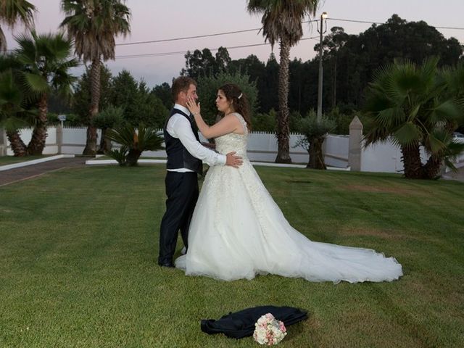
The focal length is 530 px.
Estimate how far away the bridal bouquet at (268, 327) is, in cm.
356.2
